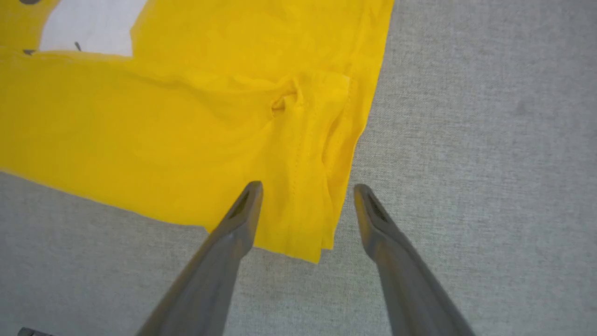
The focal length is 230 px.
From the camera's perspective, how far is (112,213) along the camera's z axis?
0.141 metres

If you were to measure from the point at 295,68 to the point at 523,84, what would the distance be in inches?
4.94

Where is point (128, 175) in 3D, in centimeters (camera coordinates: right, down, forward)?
(-10.0, 0.5, 13.3)

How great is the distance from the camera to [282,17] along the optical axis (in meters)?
0.125

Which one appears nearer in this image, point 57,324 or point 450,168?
point 450,168

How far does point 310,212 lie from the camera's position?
0.373 ft

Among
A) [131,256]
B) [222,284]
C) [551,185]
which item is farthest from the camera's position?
[131,256]

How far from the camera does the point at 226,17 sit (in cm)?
12.8

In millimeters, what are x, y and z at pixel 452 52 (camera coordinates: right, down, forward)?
(85, -62, 123)

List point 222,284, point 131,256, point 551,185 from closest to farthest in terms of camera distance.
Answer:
1. point 222,284
2. point 551,185
3. point 131,256

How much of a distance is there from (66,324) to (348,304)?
0.204 m

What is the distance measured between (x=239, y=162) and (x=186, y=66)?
0.063 m

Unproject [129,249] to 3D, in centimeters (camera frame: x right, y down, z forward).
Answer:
(-10.6, 5.3, 14.2)

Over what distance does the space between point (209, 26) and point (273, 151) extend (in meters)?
0.082

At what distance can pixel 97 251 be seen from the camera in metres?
0.145

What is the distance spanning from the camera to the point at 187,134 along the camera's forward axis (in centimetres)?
12.9

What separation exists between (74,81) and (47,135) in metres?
0.038

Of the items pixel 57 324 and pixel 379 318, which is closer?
pixel 379 318

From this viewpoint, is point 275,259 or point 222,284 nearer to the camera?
point 222,284

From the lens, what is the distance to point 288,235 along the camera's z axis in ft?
0.381

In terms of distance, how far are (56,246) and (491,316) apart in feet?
0.911

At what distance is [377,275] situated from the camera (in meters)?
0.128

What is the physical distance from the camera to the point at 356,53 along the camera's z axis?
0.394 ft
